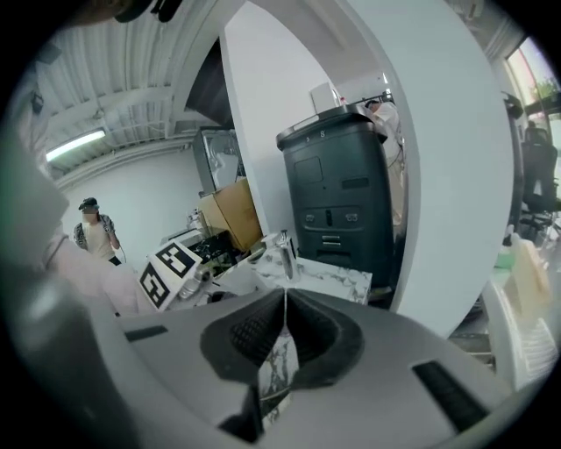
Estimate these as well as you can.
Which is closer: the spot at <213, 240>, the spot at <346, 124>? Answer: spot at <346, 124>
How far would I have to move to get from the spot at <387, 194> to the dark bin at <337, 188> in a straight line? (Unit: mm) Answer: 246
Which is farther from the spot the photo was taken from, the spot at <273, 184> or the dark bin at <337, 188>? Answer: spot at <273, 184>
Tell me which of the spot at <387, 194> and the spot at <365, 253> is more distant from the lens. Answer: spot at <365, 253>
Give me the range from the camera to the spot at <294, 235>. (Unit: mm) Answer: 1084
From the camera, how far is the spot at <225, 136>? (Unit: mm) Answer: 1417
